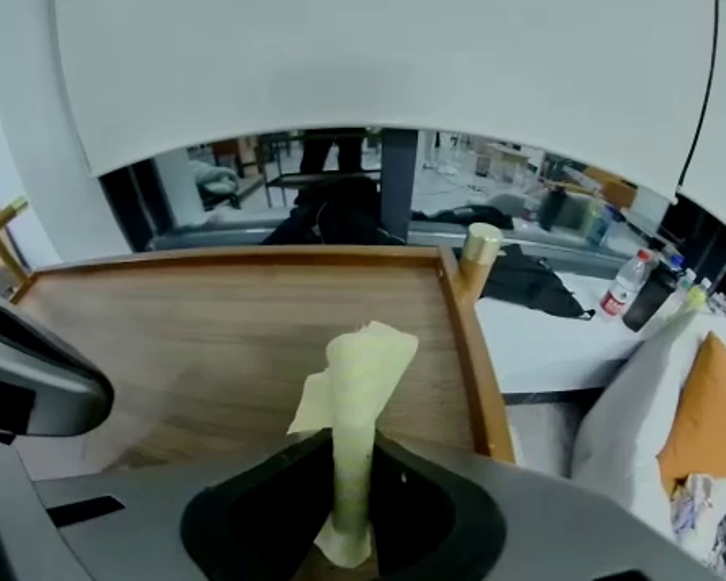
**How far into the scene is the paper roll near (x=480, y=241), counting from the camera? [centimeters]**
16 centimeters

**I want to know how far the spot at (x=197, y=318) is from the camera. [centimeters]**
17 centimeters

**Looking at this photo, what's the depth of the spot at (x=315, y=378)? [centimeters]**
13 centimeters

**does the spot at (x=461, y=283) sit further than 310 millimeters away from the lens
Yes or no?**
No

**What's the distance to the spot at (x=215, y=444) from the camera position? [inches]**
4 inches

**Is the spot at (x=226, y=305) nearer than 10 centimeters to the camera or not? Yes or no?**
No

